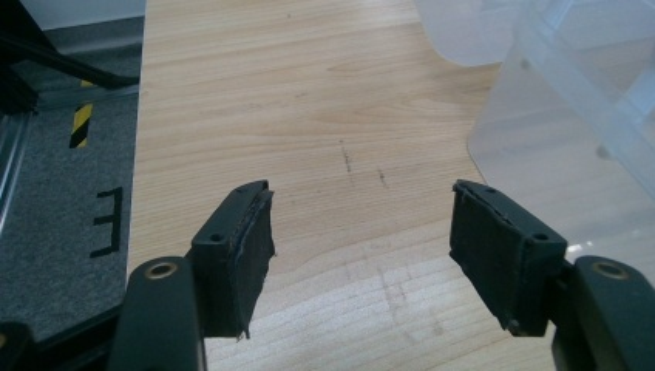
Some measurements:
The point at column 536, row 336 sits 7.7 centimetres from the camera.
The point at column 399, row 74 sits 29.0 centimetres from the camera.
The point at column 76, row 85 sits 114.9 centimetres from the camera.
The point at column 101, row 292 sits 78.1 centimetres from the camera.
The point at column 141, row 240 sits 21.0 centimetres from the camera.
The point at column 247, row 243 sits 8.2 centimetres from the camera.
